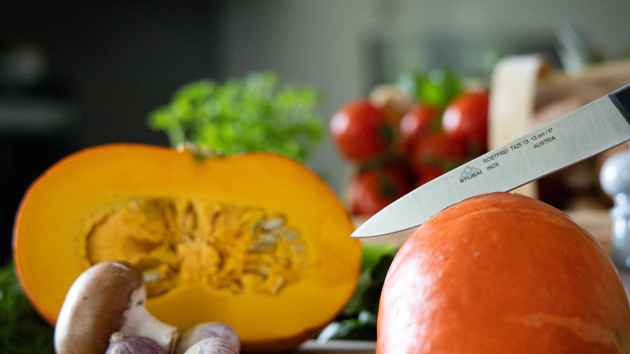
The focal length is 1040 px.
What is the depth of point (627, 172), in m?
0.533
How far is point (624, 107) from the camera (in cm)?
45.5
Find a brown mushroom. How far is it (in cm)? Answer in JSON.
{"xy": [103, 318], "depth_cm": 45.0}
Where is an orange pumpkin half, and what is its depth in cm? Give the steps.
Pixel: (195, 239)
Opposite edges: (19, 208), (358, 267)
Size in pixels = sqrt((358 - 19)^2 + (267 - 208)^2) = 344 px
Actual size ≈ 17.0 cm
Depth = focal length * actual size / size in pixels = 1040 * 17.0 / 344 = 51.4 cm
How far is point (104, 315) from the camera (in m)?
0.450
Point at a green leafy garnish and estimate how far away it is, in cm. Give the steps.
Pixel: (244, 117)
Opposite edges: (151, 113), (320, 119)
Size in pixels = sqrt((320 - 151)^2 + (119 - 113)^2) = 169 px
Actual size ≈ 12.9 cm
Depth = focal length * actual size / size in pixels = 1040 * 12.9 / 169 = 79.4 cm
